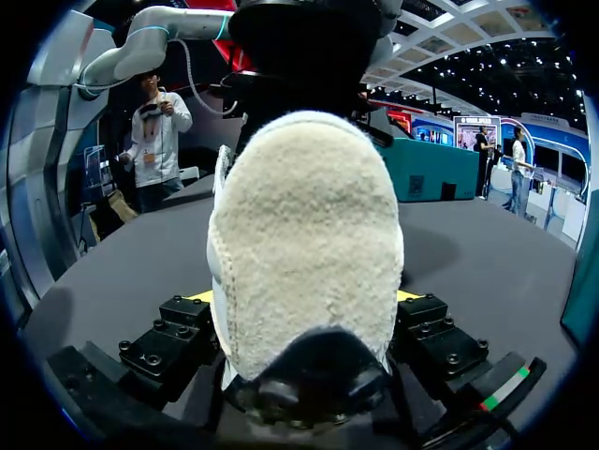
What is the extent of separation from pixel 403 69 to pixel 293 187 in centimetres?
718.0

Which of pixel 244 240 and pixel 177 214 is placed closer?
pixel 244 240

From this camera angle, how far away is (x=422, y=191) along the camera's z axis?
0.393 metres

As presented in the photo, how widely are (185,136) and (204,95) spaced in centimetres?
62.8

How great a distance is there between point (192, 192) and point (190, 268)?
0.436 m

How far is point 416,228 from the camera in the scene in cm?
27.3

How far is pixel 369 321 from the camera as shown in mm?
50

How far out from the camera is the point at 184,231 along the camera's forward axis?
0.283m

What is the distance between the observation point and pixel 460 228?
25.8 cm

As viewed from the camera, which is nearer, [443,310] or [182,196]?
[443,310]

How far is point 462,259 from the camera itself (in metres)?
0.179

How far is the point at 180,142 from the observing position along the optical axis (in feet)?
7.353

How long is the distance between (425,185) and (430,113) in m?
7.165

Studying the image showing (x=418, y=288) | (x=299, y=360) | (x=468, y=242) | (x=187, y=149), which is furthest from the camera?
(x=187, y=149)

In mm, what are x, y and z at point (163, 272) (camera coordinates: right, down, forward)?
(-156, 63, 178)

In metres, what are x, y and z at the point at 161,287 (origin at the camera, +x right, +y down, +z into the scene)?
(-0.141, 0.071, 0.154)

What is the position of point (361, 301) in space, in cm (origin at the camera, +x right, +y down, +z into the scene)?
(1.7, 2.4, 5.0)

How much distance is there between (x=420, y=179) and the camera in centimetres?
38.3

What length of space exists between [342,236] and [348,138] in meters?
0.029

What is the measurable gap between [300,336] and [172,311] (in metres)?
0.058

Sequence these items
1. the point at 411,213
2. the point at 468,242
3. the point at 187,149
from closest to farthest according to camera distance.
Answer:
the point at 468,242 → the point at 411,213 → the point at 187,149

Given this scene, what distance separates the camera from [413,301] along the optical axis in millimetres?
75

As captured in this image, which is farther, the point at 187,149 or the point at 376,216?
the point at 187,149
